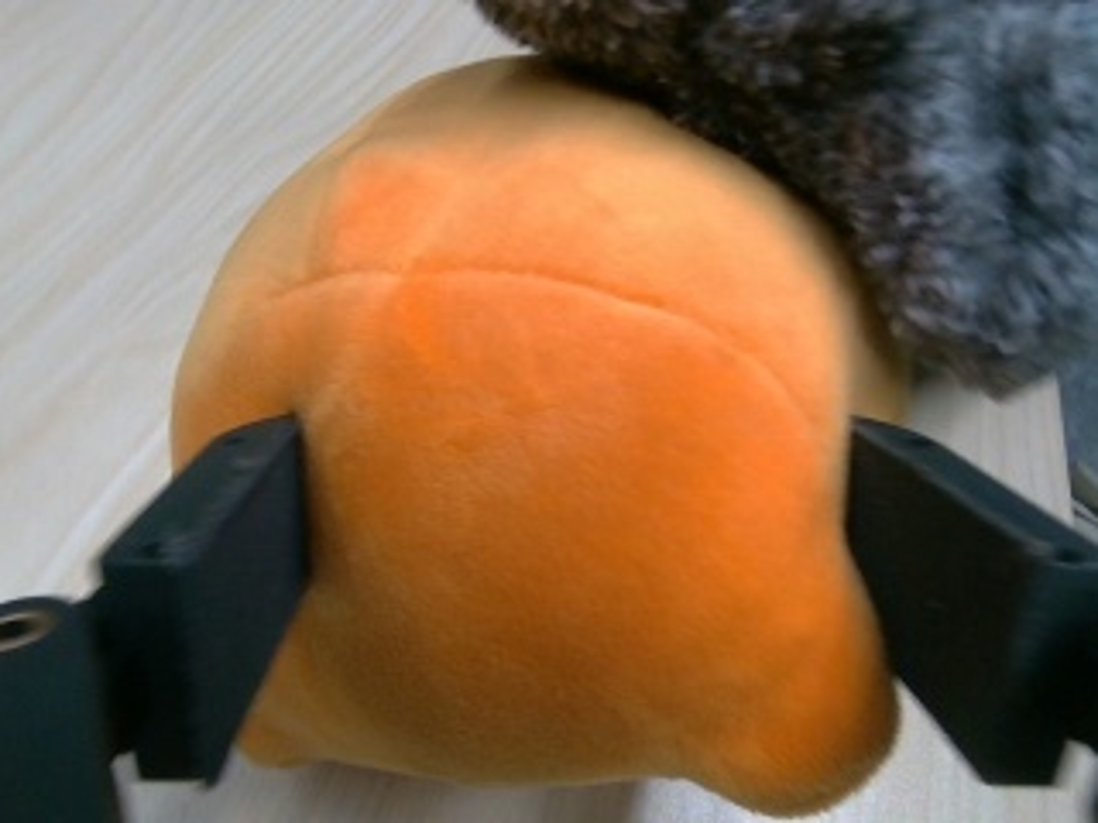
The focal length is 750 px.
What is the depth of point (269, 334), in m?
0.087
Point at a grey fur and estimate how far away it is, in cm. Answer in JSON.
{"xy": [938, 114], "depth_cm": 9.9}
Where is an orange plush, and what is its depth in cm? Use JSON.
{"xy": [543, 313], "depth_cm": 7.6}
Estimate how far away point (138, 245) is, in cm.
23.2
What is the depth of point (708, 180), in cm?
8.5
